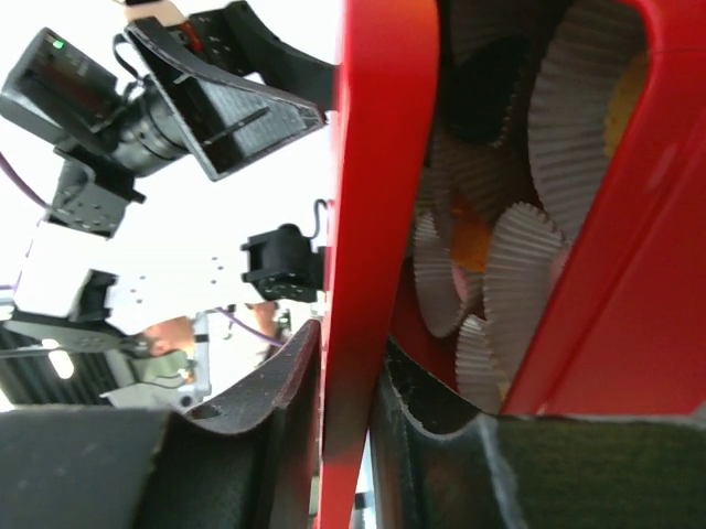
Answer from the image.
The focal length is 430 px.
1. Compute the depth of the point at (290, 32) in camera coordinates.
roughly 0.686 m
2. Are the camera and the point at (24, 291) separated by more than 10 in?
yes
